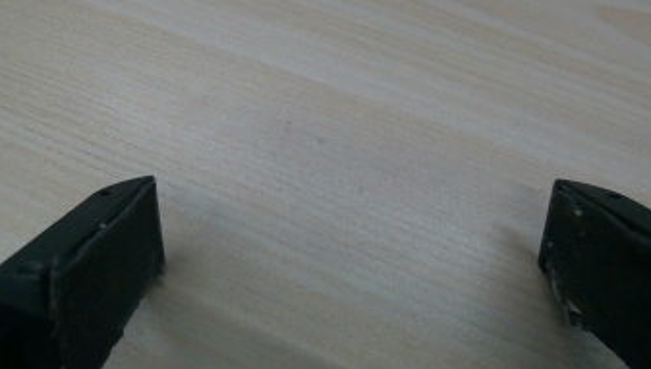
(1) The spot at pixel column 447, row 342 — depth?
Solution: 9.9 centimeters
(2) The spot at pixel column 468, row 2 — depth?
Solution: 14.6 centimeters
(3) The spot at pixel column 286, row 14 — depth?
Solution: 14.1 centimeters
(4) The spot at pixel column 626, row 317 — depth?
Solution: 7.0 centimeters
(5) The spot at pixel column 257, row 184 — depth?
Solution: 11.4 centimeters
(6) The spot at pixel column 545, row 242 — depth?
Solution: 9.2 centimeters
